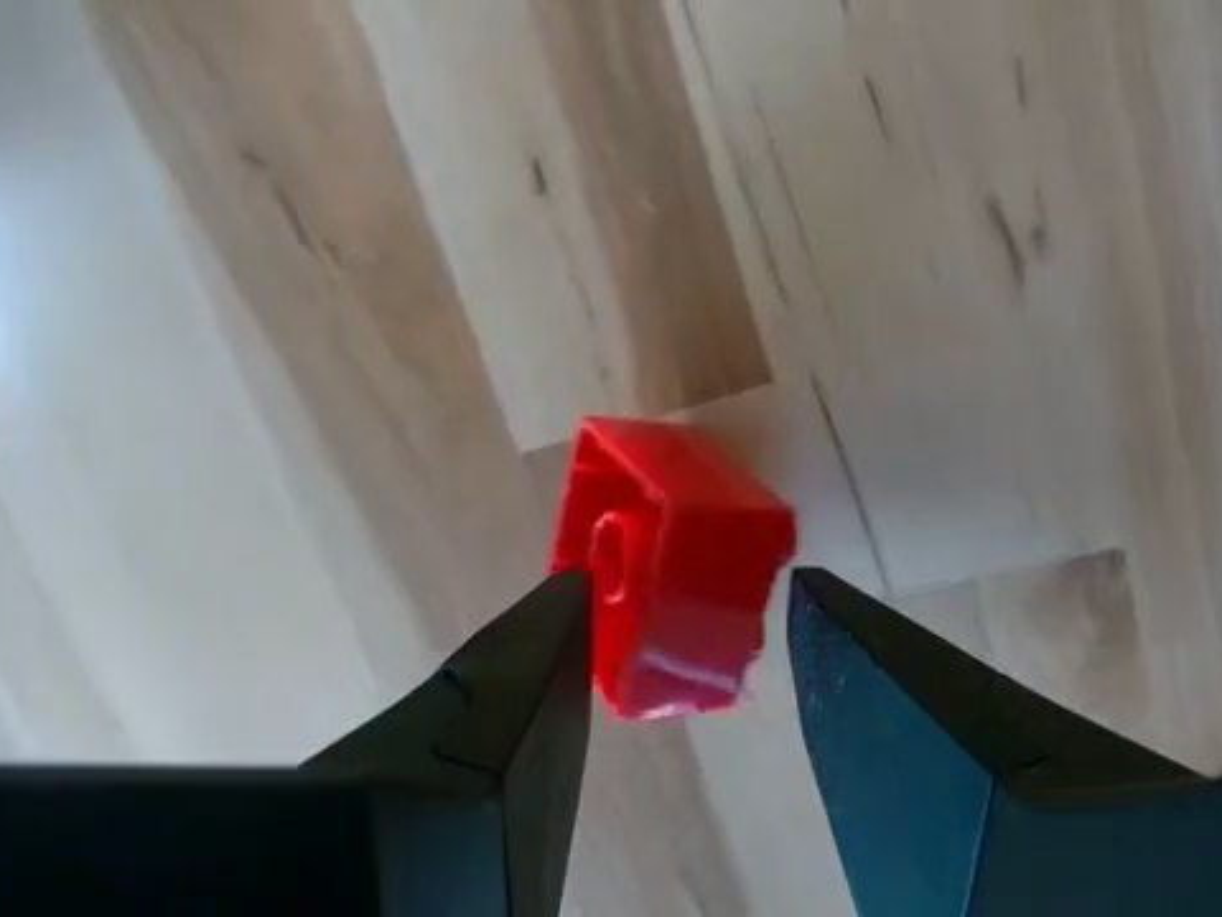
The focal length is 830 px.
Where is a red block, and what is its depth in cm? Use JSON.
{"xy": [678, 526], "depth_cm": 10.4}
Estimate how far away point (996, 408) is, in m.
0.124
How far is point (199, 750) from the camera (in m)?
0.173
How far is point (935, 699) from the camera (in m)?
0.070
